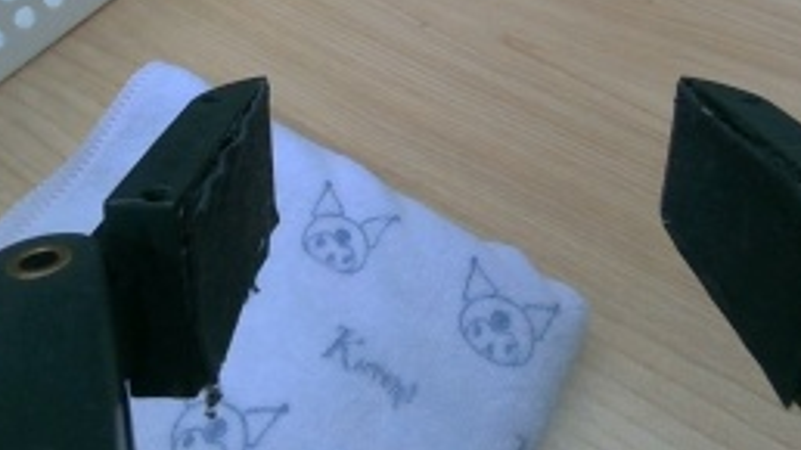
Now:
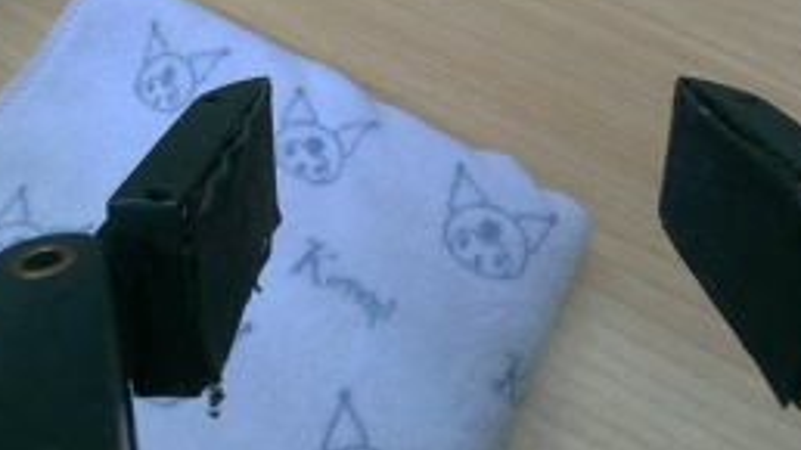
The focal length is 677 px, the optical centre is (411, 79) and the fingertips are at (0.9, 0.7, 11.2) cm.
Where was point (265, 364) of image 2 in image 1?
[301, 443]
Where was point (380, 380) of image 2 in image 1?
out of view
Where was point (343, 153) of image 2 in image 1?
[368, 244]
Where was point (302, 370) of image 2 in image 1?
[334, 449]
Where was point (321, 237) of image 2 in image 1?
[349, 324]
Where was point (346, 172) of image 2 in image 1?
[371, 262]
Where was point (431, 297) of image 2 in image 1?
[449, 381]
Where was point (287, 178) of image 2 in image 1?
[317, 267]
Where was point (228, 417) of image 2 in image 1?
out of view
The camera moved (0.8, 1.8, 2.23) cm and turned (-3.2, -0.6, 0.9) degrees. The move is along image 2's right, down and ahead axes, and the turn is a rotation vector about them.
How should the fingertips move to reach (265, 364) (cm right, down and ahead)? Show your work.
In image 1: (301, 443)
Lens distortion: small
With the camera's turn undone = (301, 443) rotated by (3.2, 0.6, -0.9) degrees = (316, 397)
Parallax in x = 316 − 265 = 51 px
Pixels from centre = 316 − 411 = -95 px
Depth = (focal length × move right − pixels from centre × move ahead) ÷ parallax = (677 × 0.8 − (-95) × 2.23) ÷ 51 = (541.6 − (-211.85)) ÷ 51 = 753.45 ÷ 51 = 14.8 cm
Right of the camera = (x − centre x) × depth ÷ focal length = (265 − 411) × 14.8 ÷ 677 = -3.2 cm
Down from the camera = (y − centre y) × depth ÷ focal length = (364 − 79) × 14.8 ÷ 677 = 6.2 cm
From the fingertips = (right, down, depth) − fingertips = (-3.2, 6.2, 14.8) − (0.9, 0.7, 11.2) = (-4.1, 5.5, 3.6) cm
If I closed now, would that point be between the fingertips? no
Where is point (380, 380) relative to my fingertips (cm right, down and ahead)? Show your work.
In image 1: out of view, so can't triangulate
Estimated depth ≈ 14.5 cm
Right of the camera = (x − centre x) × depth ÷ focal length = (380 − 411) × 14.5 ÷ 677 = -0.7 cm
Down from the camera = (y − centre y) × depth ÷ focal length = (380 − 79) × 14.5 ÷ 677 = 6.4 cm
From the fingertips = (right, down, depth) − fingertips = (-0.7, 6.4, 14.5) − (0.9, 0.7, 11.2) = (-1.6, 5.7, 3.3) cm
If I closed now, would that point be between the fingertips? no
